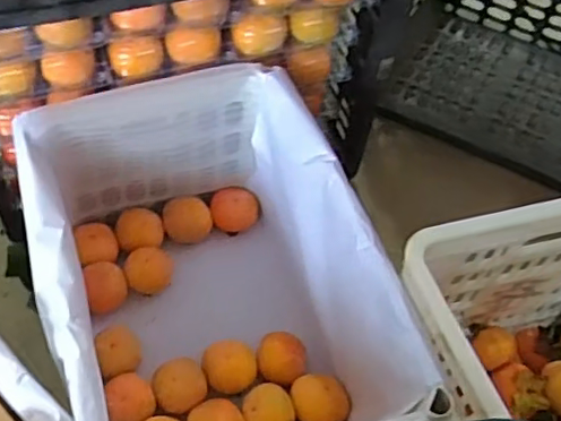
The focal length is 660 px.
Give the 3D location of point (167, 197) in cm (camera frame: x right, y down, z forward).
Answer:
(-14.0, -1.6, 81.5)

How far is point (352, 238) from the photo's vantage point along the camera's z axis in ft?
2.050

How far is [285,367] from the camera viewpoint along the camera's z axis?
0.706 metres

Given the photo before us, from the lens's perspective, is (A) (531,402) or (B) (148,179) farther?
(B) (148,179)

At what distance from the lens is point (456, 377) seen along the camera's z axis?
538 mm

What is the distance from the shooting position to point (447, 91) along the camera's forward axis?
3.480ft

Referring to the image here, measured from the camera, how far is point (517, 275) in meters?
0.686

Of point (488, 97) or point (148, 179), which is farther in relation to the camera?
point (488, 97)

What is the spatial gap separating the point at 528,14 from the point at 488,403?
0.769 m

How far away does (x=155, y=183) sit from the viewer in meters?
0.792

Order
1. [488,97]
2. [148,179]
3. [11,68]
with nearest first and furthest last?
[11,68]
[148,179]
[488,97]

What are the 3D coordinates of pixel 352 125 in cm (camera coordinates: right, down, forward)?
(9.0, -11.1, 91.9)

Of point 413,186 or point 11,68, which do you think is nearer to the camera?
point 11,68

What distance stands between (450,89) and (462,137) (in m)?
0.093

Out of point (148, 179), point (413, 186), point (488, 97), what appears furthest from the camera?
point (488, 97)

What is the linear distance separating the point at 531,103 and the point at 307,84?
41.6cm

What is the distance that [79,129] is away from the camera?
662 millimetres

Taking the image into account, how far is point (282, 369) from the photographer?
0.705m

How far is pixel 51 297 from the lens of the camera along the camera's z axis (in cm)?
54.4

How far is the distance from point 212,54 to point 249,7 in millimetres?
61

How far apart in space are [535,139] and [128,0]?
634 mm

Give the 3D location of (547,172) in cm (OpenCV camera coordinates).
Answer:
(35.8, -4.8, 98.2)

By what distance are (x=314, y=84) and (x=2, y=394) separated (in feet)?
1.649
